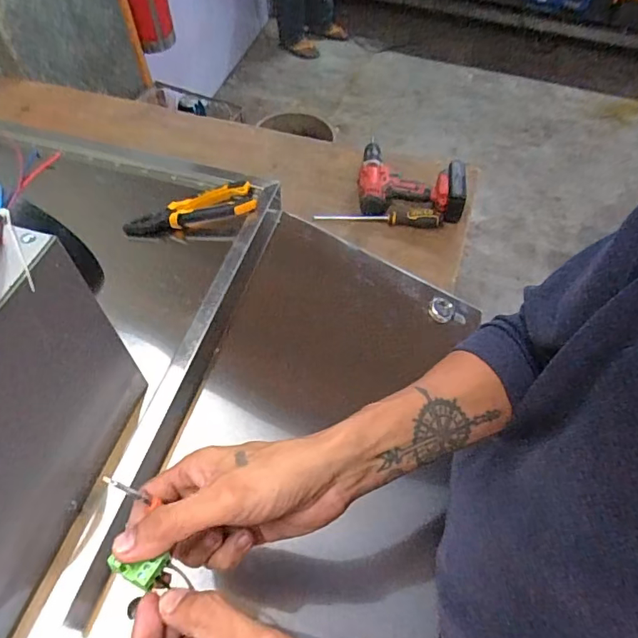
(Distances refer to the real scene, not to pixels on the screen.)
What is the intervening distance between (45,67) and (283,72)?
1.498 meters

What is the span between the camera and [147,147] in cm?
108.3

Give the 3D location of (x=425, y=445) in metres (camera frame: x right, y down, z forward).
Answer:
(0.080, 0.095, 0.367)

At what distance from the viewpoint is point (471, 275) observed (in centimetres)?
183.3

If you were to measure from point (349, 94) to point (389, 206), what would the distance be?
1.740m

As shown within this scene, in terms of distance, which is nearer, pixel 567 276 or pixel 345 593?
pixel 567 276

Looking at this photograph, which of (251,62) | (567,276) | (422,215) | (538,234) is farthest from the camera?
(251,62)

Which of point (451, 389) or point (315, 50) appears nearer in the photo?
point (451, 389)

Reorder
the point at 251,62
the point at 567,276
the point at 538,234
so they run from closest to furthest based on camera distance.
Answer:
the point at 567,276 → the point at 538,234 → the point at 251,62

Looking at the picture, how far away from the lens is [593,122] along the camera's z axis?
2.274m

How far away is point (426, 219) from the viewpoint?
94.5 centimetres

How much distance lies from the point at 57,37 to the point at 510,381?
1416mm

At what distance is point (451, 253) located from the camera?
0.932m

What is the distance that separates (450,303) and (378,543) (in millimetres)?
354

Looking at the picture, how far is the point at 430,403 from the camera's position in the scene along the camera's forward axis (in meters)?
0.370

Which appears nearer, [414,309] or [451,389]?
[451,389]

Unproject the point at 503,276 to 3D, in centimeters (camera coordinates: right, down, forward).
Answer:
(68.6, -16.0, 181.3)

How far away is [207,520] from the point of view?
0.938ft

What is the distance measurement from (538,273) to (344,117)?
45.77 inches

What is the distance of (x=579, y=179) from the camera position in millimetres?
2104

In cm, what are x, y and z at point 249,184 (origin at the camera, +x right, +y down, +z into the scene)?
(-9.1, -17.5, 63.5)

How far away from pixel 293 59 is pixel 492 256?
4.947 ft

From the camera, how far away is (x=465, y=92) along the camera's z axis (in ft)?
8.025
